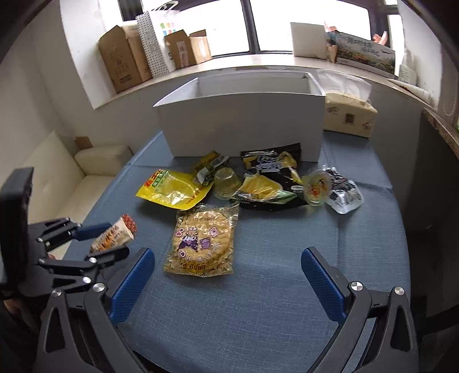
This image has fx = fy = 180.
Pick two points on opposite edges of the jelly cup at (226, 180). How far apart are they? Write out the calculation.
Physical size ~ 4.8 cm
Edge pixels: (214, 195), (234, 171)
Size in the image = sqrt((234 - 214)**2 + (195 - 171)**2) = 31 px
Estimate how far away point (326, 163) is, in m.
0.27
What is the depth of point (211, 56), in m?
0.78
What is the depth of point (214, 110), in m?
0.25
